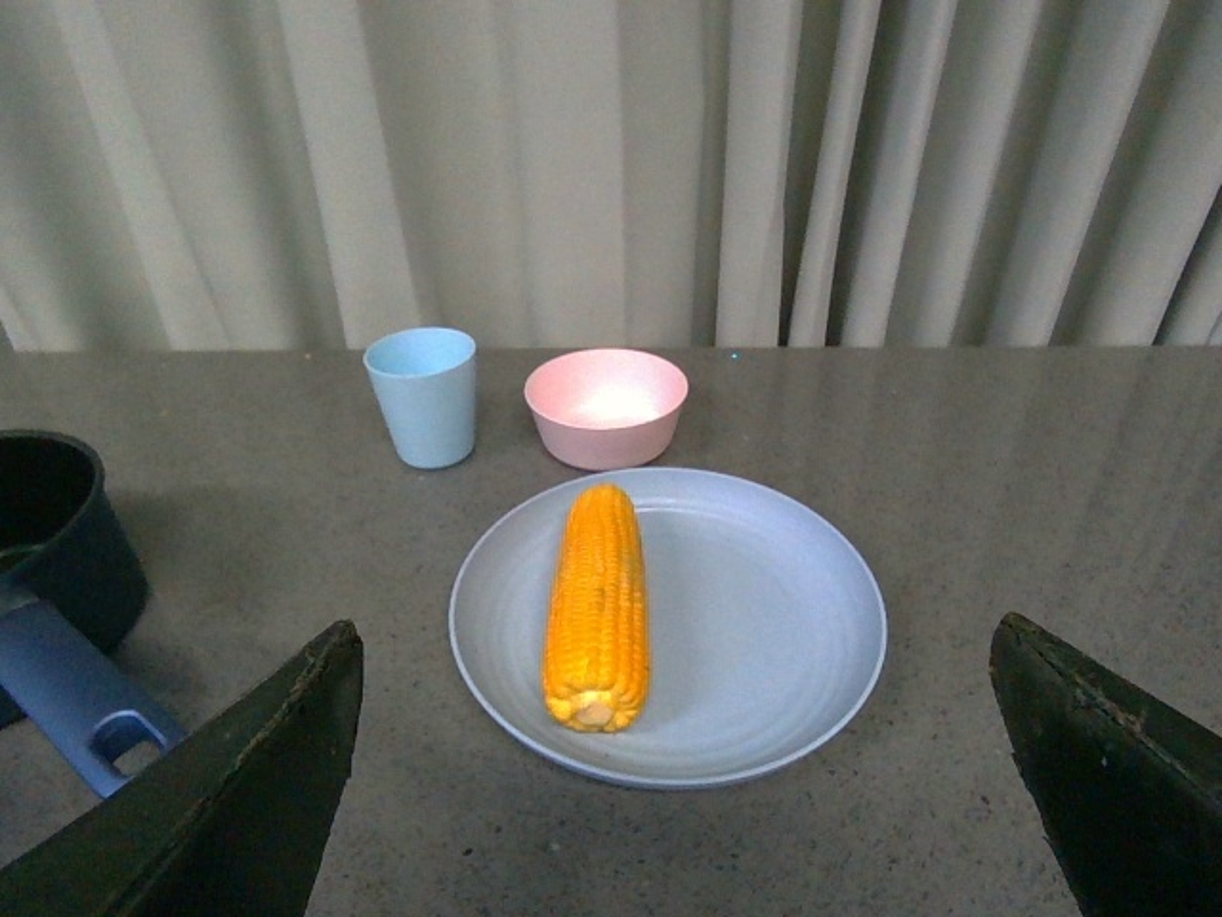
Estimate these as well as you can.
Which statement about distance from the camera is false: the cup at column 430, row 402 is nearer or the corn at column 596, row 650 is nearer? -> the cup is nearer
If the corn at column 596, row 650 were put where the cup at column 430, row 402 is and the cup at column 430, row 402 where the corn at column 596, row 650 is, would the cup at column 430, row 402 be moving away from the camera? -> no
